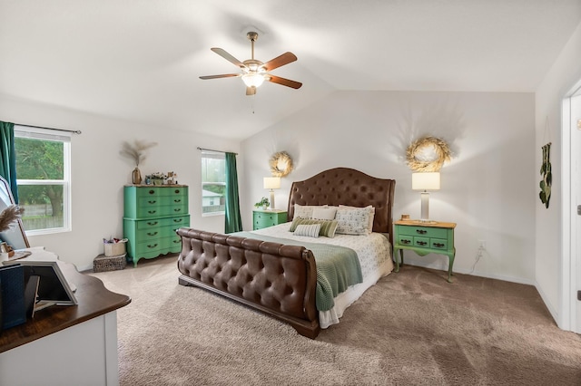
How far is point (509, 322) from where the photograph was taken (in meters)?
2.56

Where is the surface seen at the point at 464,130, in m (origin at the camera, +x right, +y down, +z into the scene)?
(2.37, -0.86, 3.87)

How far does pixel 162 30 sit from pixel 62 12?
2.55 feet

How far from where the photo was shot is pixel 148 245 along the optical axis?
446 cm

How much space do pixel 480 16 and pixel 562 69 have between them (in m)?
0.99

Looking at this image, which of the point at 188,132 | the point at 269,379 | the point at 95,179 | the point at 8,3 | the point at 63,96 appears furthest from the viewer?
the point at 188,132

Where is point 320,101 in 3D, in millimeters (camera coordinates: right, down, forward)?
(532, -1644, 5105)

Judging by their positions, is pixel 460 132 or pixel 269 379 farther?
pixel 460 132

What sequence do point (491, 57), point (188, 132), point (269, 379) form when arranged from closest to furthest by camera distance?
point (269, 379) → point (491, 57) → point (188, 132)

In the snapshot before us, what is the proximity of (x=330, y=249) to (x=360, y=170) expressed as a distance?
83.5 inches

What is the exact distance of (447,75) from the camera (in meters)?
3.36

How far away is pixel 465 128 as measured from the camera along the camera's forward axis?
3863 millimetres

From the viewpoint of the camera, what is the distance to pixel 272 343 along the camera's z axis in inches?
88.4

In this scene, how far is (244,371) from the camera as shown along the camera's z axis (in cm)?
192

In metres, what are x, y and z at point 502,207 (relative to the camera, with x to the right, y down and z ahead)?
(2.73, 0.18, 3.65)

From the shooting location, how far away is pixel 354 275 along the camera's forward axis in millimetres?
2916

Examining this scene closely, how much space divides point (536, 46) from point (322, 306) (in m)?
2.90

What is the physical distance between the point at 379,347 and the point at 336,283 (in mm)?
601

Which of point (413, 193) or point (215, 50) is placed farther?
point (413, 193)

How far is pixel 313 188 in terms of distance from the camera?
5.02 metres

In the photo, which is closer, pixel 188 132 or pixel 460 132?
pixel 460 132

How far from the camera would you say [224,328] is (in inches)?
98.0

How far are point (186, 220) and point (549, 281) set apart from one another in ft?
16.2
